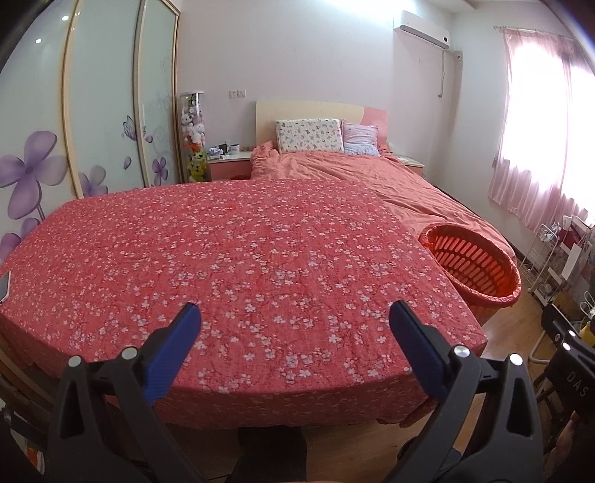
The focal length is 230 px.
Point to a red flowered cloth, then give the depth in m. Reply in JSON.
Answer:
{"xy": [238, 268], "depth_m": 0.327}

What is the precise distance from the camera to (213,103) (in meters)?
1.96

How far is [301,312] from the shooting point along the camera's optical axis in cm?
26.5

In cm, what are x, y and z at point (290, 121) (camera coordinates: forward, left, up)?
(203.9, 5.4, 119.8)

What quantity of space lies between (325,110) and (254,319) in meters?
2.41

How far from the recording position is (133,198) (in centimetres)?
53.9

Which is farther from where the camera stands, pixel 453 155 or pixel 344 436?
pixel 453 155

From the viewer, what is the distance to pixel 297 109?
2.08 meters

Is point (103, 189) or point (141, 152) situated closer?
point (103, 189)

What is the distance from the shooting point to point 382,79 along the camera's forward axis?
2019mm

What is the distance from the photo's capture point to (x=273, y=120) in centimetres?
208.9

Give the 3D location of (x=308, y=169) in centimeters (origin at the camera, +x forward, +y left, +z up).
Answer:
(166.9, -9.4, 55.6)

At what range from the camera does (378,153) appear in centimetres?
220.2

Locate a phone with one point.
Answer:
[5, 286]

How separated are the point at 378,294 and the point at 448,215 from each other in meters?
1.16

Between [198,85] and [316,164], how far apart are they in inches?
61.36

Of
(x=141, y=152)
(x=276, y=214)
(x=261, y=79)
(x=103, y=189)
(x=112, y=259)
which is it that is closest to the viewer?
(x=112, y=259)

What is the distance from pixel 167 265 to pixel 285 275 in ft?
0.61

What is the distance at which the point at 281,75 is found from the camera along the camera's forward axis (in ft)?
6.25
